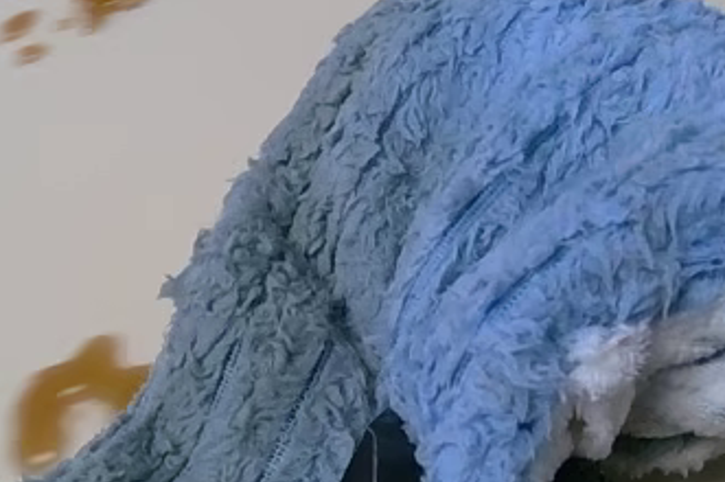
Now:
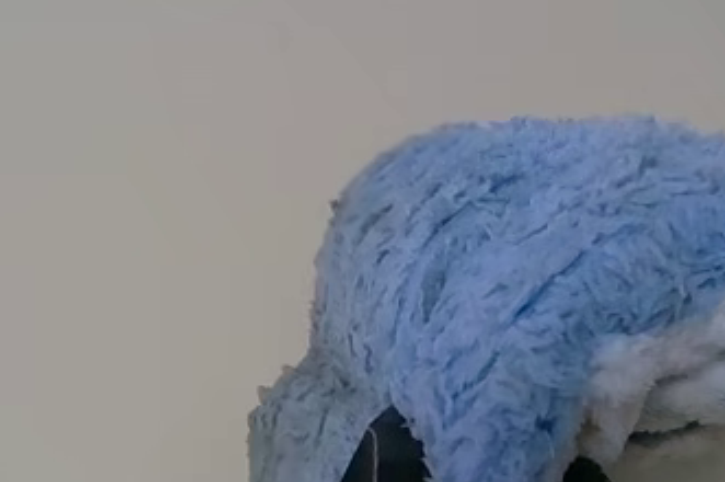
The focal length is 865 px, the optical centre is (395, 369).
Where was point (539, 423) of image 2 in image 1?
moved
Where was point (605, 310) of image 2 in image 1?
moved
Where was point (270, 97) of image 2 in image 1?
out of view
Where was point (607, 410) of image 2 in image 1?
moved
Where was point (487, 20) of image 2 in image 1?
out of view
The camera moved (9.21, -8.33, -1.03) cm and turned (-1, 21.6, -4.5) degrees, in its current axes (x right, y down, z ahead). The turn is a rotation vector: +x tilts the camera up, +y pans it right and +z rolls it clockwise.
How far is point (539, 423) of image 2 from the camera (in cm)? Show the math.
Match in image 1: it moved, so can't triangulate
Depth ≈ 9.5 cm
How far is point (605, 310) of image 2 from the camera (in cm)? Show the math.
Match in image 1: it moved, so can't triangulate
Depth ≈ 9.9 cm
